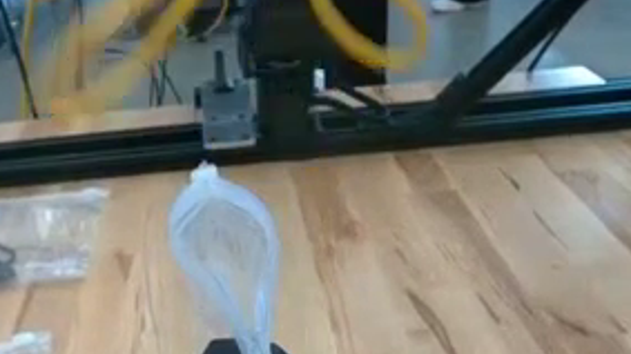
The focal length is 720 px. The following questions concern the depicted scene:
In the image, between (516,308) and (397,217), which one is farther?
(397,217)

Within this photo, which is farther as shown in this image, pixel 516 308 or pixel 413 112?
pixel 413 112

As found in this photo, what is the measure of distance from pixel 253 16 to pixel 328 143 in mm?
148

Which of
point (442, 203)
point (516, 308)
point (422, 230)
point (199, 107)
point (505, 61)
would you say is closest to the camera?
point (516, 308)

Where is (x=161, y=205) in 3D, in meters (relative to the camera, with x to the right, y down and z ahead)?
(-0.140, 0.026, 0.644)

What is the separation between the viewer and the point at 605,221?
60.4 centimetres

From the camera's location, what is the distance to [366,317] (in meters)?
0.493

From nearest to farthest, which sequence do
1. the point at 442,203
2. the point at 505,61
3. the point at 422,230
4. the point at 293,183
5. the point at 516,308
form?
the point at 516,308, the point at 422,230, the point at 442,203, the point at 293,183, the point at 505,61

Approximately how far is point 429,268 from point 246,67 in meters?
0.264

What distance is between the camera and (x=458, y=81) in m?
0.742

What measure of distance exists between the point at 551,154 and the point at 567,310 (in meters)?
0.246

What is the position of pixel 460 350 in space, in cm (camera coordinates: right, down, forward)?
(8.8, 10.8, 46.2)

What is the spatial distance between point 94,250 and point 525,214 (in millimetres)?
349

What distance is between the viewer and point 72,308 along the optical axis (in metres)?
0.505

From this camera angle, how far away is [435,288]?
20.60 inches

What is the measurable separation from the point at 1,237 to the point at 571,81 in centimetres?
63.2

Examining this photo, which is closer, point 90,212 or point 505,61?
point 90,212

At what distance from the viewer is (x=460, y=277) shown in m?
0.537

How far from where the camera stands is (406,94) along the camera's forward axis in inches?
32.71

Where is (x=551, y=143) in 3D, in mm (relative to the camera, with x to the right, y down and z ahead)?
(219, -29, 743)

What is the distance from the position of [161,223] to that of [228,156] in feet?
0.417

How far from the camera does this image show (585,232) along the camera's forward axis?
1.936 feet

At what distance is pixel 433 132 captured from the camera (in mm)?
742
